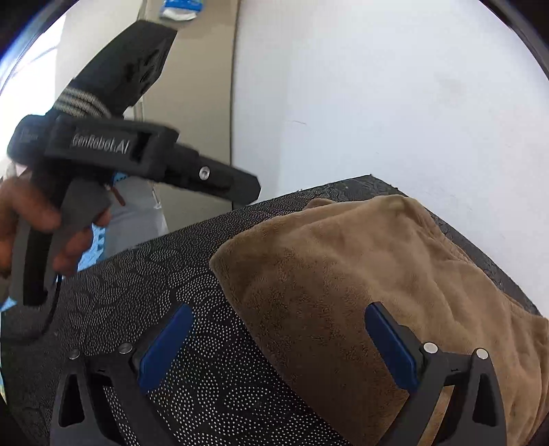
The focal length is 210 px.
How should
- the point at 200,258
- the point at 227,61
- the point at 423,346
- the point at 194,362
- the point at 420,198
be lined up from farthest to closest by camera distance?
the point at 227,61
the point at 420,198
the point at 200,258
the point at 194,362
the point at 423,346

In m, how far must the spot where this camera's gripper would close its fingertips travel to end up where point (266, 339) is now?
0.040

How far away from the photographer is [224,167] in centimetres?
12.6

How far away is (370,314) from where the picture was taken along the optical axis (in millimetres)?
96

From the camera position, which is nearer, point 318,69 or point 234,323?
point 234,323

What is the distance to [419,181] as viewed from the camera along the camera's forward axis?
1.222 ft

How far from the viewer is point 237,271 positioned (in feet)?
0.522

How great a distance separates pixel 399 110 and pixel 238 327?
0.518 m

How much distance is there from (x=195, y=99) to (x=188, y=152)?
83.1 cm

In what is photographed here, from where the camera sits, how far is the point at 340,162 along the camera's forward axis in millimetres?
533

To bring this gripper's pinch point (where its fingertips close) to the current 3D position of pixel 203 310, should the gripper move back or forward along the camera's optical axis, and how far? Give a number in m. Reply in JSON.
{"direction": "forward", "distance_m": 0.046}

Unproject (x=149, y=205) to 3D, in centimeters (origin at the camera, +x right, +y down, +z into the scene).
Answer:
(-100.7, -26.9, 142.7)

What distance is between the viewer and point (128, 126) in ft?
0.264

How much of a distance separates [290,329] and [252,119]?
818 millimetres

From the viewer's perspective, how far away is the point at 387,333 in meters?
0.078

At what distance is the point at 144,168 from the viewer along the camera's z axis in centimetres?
9.2

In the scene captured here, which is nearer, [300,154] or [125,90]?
[125,90]

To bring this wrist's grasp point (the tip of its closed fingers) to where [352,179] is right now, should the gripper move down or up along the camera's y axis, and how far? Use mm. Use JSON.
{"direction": "up", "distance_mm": 167}

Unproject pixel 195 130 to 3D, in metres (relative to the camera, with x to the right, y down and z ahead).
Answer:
(-0.358, -0.476, 0.784)

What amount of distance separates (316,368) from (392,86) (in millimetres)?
545

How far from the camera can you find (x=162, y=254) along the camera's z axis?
0.726ft

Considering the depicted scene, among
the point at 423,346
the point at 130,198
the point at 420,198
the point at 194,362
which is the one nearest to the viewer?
the point at 423,346

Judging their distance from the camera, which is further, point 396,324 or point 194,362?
point 194,362

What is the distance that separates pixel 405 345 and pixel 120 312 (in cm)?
22.7

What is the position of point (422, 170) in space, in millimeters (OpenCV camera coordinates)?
(314, -149, 359)

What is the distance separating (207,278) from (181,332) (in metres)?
0.118

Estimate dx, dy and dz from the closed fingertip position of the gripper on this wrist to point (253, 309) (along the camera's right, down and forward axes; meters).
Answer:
(-0.019, 0.015, 0.020)
